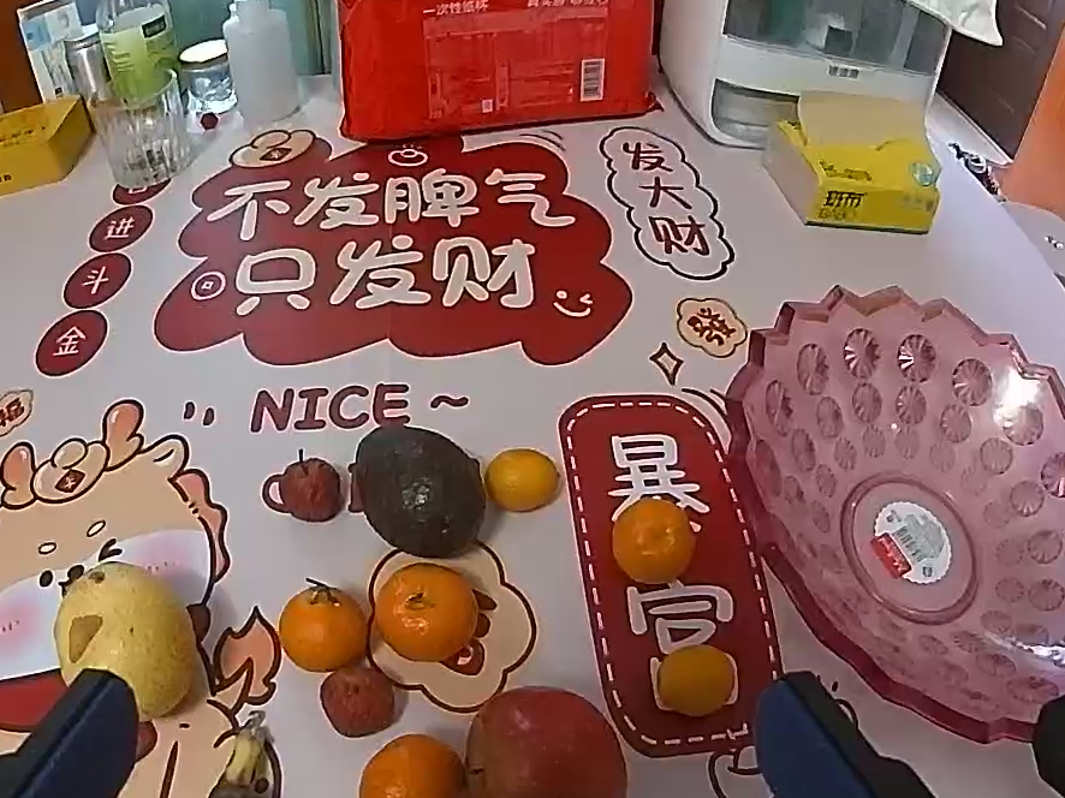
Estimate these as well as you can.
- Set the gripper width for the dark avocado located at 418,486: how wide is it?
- approximately 2.4 inches
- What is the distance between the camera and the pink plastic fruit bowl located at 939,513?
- approximately 14.3 inches
